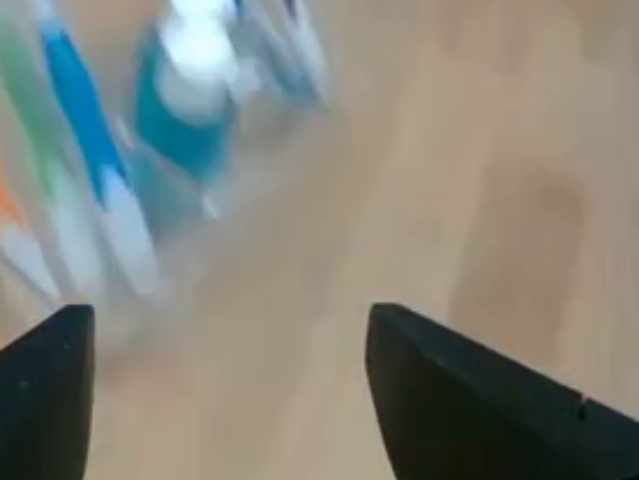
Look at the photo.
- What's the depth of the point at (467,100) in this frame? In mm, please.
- 387 millimeters
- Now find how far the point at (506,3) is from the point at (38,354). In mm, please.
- 396 millimeters
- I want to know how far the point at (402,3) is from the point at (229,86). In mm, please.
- 192 millimeters
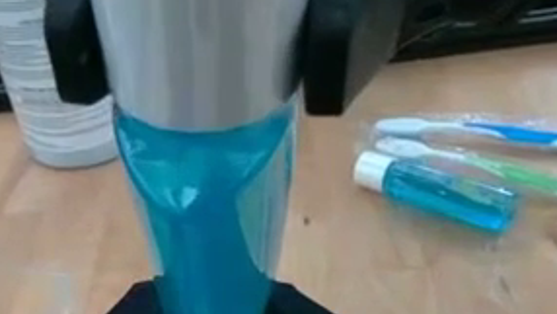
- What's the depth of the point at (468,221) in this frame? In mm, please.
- 370 millimeters
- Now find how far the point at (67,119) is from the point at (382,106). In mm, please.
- 229 millimeters
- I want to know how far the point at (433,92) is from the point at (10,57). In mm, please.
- 305 millimeters
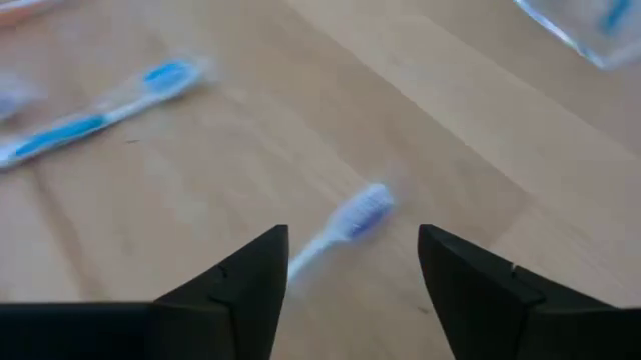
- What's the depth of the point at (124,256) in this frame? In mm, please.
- 174 millimeters
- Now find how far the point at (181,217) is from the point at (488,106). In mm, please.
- 171 millimeters
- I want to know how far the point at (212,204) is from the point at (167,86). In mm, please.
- 82 millimeters
